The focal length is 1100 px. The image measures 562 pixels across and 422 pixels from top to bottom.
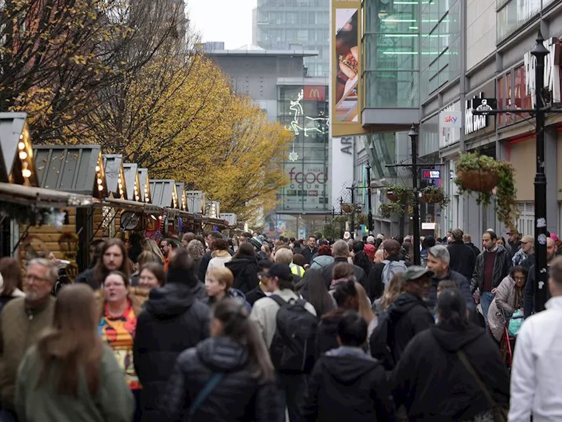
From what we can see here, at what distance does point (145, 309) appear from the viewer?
24.7 ft

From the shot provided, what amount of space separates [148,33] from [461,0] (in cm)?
1350

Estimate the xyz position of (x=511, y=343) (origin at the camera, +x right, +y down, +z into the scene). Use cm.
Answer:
(302, 173, 1448)

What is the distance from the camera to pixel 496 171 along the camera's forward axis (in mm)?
16166

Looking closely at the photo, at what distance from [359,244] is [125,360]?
512 inches

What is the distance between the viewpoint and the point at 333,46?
210 ft

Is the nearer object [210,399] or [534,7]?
[210,399]

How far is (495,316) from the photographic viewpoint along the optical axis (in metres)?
14.4

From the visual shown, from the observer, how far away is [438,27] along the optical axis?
4838 centimetres

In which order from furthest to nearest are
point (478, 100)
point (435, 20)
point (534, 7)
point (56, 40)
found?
point (435, 20) → point (478, 100) → point (534, 7) → point (56, 40)

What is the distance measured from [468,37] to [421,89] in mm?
12637

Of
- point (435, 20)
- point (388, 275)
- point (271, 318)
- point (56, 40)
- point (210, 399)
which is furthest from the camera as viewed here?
point (435, 20)

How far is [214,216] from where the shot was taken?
170ft

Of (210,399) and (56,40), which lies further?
(56,40)

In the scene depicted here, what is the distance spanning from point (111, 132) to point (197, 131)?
224 inches

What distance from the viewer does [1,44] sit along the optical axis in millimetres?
20936

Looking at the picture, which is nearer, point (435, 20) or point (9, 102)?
point (9, 102)

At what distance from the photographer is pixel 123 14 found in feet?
97.2

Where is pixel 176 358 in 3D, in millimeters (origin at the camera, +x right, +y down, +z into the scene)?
(-676, 956, 7100)

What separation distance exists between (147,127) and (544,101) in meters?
13.6

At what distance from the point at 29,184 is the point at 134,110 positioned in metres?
19.1

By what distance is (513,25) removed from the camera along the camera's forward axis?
3310 centimetres

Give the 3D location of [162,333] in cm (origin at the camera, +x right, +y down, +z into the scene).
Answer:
(-80, 83, 742)
